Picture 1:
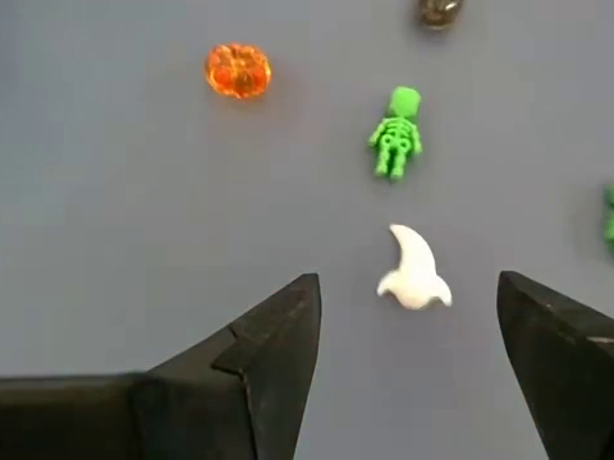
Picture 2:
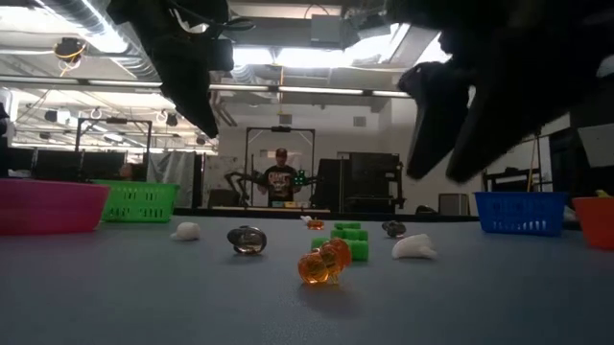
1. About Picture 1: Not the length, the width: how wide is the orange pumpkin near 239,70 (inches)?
0.9 inches
